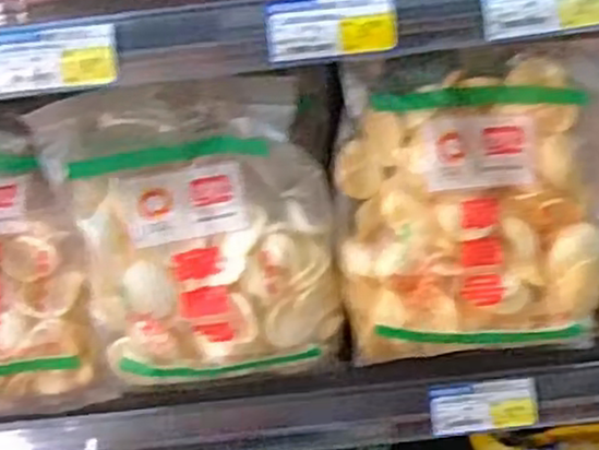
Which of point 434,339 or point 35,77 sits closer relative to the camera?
point 35,77

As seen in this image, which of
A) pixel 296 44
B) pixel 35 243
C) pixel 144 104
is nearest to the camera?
pixel 296 44

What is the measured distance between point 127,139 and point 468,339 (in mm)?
277

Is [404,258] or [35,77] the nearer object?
[35,77]

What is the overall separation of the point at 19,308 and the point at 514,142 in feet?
1.27

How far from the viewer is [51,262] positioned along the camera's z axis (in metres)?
0.64

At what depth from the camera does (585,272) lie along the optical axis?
57.1 cm

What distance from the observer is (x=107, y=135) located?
22.19 inches

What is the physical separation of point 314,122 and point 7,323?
277mm

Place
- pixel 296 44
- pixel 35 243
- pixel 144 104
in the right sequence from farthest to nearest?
pixel 35 243 > pixel 144 104 > pixel 296 44

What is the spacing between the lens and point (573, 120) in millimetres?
542

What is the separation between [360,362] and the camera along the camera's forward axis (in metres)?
0.61

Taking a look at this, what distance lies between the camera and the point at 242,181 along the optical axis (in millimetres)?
574

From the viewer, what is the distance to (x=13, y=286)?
2.067 feet

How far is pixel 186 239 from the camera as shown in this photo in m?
0.57

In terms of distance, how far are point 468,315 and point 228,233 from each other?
0.582 ft

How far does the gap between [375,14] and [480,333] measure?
0.23m

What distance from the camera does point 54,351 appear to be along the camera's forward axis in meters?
0.62

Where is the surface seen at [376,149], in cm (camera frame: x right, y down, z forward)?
(5.4, -5.3, 56.6)

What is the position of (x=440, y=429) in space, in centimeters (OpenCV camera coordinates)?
(10.8, 15.7, 62.3)

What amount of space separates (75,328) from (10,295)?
0.06 m

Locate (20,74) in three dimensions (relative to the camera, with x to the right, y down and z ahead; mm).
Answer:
(-174, -93, 516)
